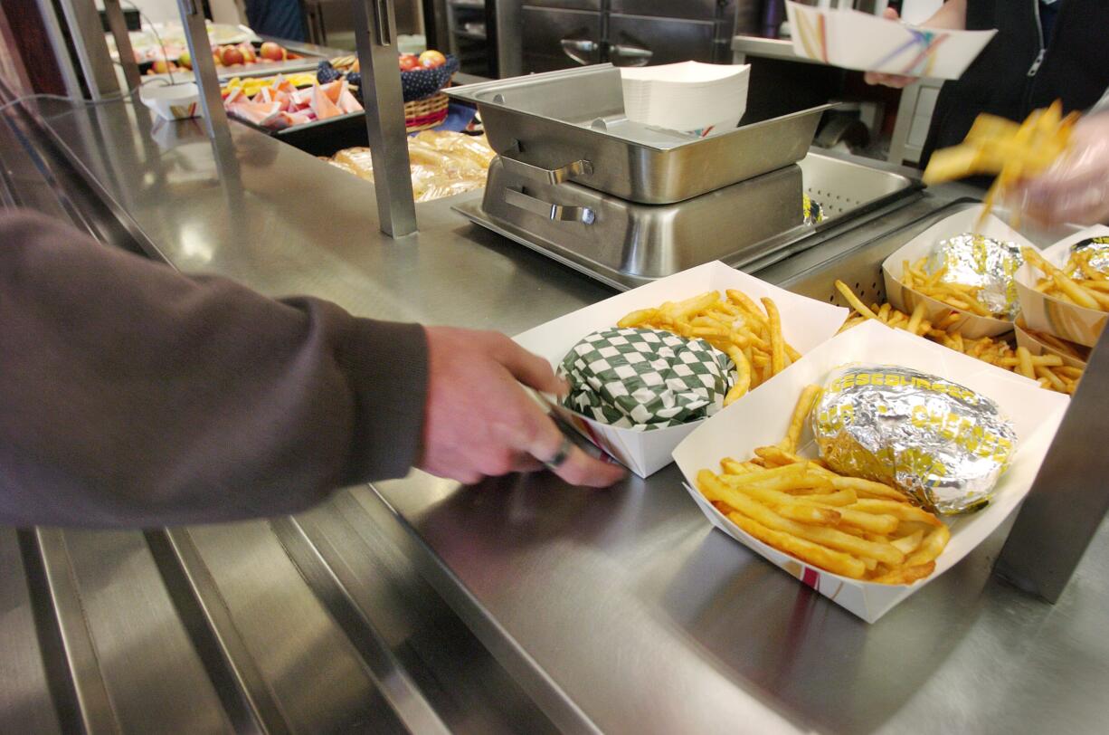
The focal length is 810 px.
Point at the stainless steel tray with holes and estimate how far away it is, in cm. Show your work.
Pixel: (685, 225)
Opposite edges: (455, 209), (917, 192)
Size in the image = √((917 − 455)² + (209 − 192)²) = 462 px
Physical size ≈ 43.4 cm
Distance from the camera = focal length × physical size ÷ size in the image = 810 × 43.4 ÷ 462 = 76.1 cm
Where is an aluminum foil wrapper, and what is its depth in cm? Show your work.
Pixel: (913, 435)
Opposite edges: (819, 402), (1006, 469)
Size in the image = √((1006 − 819)² + (469 − 402)²) = 199 px
Physical size ≈ 11.5 cm
Distance from the camera = focal length × physical size ÷ size in the image = 810 × 11.5 ÷ 199 = 46.8 cm
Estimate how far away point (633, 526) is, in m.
0.47
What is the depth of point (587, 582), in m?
0.44
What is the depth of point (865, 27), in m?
0.57
